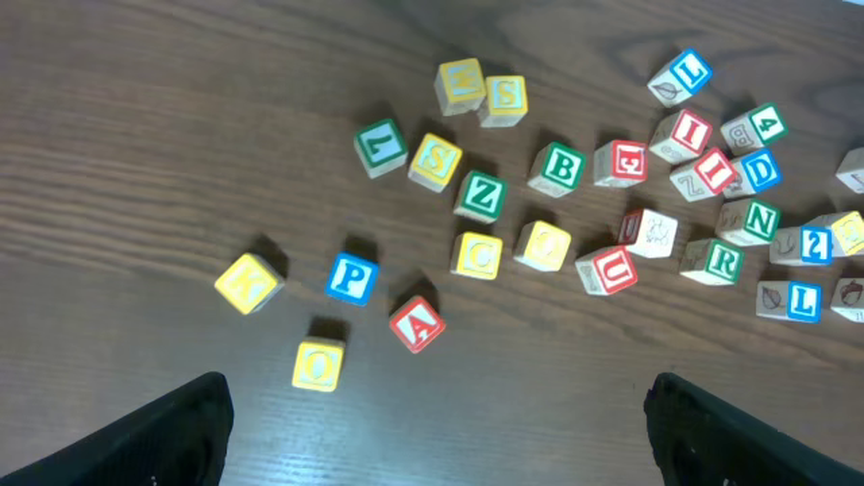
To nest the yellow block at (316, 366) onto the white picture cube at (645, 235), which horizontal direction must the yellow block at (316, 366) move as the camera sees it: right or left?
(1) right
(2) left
(1)
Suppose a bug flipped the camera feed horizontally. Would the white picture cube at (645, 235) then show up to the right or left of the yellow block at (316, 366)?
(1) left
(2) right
(1)
